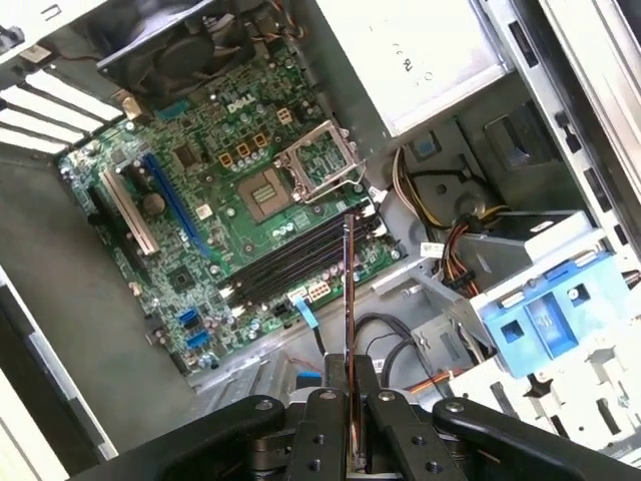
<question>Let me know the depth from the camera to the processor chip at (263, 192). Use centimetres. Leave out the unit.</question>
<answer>37.1</answer>
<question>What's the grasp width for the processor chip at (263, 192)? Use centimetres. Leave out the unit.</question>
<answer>4.0</answer>
